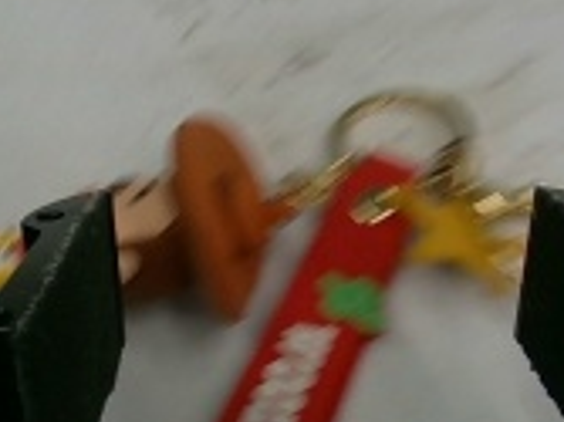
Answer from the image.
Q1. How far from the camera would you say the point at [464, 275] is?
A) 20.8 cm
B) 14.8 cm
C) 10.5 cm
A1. B)

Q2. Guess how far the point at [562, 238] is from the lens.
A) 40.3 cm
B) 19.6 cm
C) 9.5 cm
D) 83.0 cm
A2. C)

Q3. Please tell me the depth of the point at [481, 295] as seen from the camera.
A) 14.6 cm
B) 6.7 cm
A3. A)

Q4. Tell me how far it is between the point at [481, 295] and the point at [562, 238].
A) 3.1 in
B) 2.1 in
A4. B)

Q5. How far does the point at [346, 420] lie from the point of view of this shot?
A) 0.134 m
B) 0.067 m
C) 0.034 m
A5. A)

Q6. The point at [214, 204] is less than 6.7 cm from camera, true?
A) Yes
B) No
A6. B)

